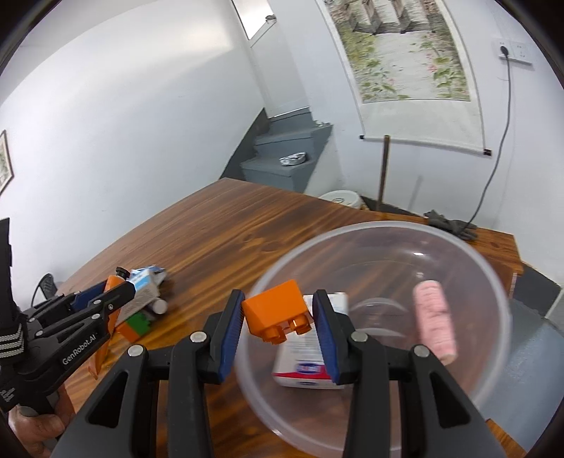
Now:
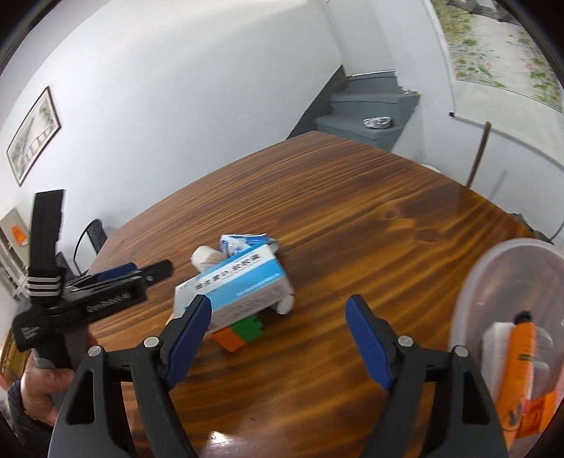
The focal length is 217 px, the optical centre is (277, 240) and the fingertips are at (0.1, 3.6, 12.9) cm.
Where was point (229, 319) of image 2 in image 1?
[123, 315]
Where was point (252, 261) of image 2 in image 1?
[137, 278]
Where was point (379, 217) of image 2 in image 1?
[239, 241]
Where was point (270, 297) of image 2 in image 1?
[144, 298]
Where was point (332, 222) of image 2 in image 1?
[206, 251]
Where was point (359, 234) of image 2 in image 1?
[220, 256]
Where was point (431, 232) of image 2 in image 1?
[275, 243]
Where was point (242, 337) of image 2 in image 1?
[136, 331]
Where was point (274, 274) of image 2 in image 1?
[144, 283]
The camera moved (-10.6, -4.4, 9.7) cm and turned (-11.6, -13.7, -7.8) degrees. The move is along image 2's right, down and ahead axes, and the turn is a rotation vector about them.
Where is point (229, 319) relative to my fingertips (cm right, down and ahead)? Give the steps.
Same point in image 1: (123, 315)
Lens distortion: too large to triangulate
Depth by eye: about 16.9 cm
Right of the camera: about -4.0 cm
Down from the camera: about 6.6 cm
Offset = (right, down, depth) - fingertips = (-4.0, 6.6, 16.9) - (0.1, 3.6, 12.9) = (-4.1, 3.0, 4.0) cm
Is that point where the fingertips would close? no
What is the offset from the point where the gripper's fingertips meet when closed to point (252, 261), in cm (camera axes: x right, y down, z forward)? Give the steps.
Same point in image 1: (137, 278)
Lens distortion: too large to triangulate
Depth by eye: about 19.6 cm
Right of the camera = (x - centre x) * depth / focal length = (252 - 277) * 19.6 / 217 = -2.3 cm
Down from the camera = (y - centre y) * depth / focal length = (261 - 240) * 19.6 / 217 = 1.9 cm
Offset = (right, down, depth) - fingertips = (-2.3, 1.9, 19.6) - (0.1, 3.6, 12.9) = (-2.4, -1.7, 6.7) cm
Is that point where the fingertips would close? no
